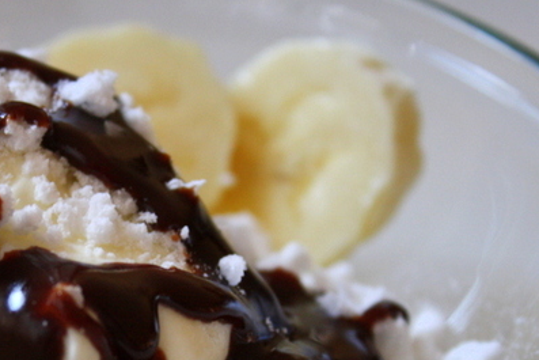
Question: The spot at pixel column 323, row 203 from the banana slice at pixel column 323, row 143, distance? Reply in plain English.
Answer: Approximately 10 millimeters.

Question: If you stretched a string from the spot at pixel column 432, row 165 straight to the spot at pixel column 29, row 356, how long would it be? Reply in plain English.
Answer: About 105 millimeters, straight-line.

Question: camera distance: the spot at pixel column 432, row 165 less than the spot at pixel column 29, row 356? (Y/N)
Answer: N

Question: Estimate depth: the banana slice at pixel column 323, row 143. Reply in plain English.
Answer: The camera is 202 millimeters from the banana slice at pixel column 323, row 143.

